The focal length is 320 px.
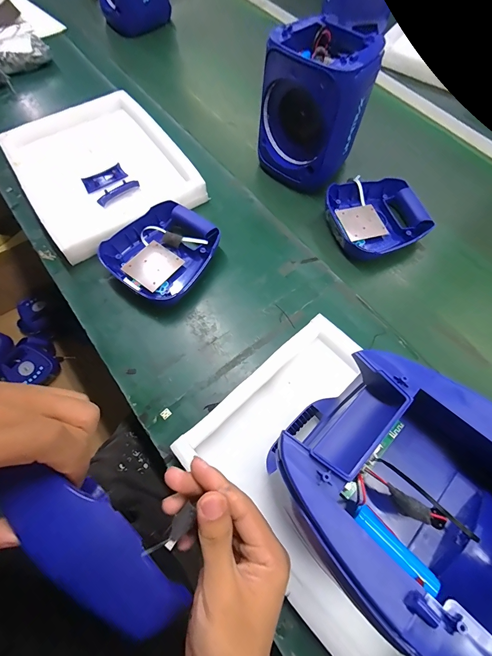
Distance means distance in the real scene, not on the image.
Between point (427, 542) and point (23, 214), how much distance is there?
2.512 feet

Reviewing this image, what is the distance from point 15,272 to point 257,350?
1.167 metres

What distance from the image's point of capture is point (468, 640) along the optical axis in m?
0.179

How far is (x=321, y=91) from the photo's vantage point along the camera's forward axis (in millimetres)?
496

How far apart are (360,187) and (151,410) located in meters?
0.557

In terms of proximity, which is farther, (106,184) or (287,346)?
(106,184)

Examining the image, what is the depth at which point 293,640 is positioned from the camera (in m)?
0.357

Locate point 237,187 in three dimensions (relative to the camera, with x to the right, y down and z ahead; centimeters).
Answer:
(-1.8, -28.2, 63.7)

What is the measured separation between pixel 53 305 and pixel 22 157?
717 millimetres

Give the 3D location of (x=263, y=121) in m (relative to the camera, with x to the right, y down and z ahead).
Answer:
(0.033, -0.403, 0.618)

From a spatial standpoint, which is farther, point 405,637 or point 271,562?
point 271,562

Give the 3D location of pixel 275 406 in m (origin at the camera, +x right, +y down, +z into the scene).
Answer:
(0.042, 0.112, 0.454)

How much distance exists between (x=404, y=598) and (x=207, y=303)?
0.432 metres

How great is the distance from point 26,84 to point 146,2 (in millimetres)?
396

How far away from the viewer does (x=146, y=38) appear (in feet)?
3.077

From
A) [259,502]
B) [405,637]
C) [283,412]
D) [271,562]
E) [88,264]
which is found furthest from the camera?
[88,264]

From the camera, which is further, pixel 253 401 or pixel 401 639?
pixel 253 401

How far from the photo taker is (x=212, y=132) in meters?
0.707

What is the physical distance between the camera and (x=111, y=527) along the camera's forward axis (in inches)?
8.42

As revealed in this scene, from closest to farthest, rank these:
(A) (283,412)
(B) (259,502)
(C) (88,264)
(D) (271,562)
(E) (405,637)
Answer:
(E) (405,637)
(D) (271,562)
(B) (259,502)
(A) (283,412)
(C) (88,264)

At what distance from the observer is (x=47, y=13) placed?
3.516 feet

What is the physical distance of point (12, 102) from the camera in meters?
0.769

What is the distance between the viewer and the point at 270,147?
64.5 centimetres
